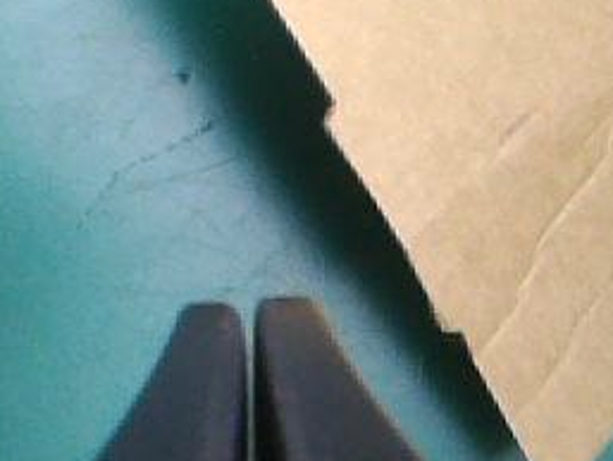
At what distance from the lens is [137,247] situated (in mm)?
271

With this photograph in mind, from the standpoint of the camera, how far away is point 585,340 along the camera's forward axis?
0.920 ft

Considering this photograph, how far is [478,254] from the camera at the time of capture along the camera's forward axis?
0.259m

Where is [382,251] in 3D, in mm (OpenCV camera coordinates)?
(18, 5, 289)

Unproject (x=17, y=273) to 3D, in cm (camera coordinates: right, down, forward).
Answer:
(-6.4, 1.0, 26.4)

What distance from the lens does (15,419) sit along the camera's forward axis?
0.266m

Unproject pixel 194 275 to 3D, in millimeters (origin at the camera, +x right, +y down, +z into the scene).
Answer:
(-26, 10, 276)

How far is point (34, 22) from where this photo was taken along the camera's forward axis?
0.260 meters

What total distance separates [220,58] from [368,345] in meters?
0.077

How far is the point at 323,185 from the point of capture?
0.283 meters

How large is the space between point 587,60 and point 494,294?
6.1 cm

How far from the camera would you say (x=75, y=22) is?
262mm

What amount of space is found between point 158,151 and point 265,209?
0.096ft

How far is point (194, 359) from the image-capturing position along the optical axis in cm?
10.3

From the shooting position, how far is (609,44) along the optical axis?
28.3cm
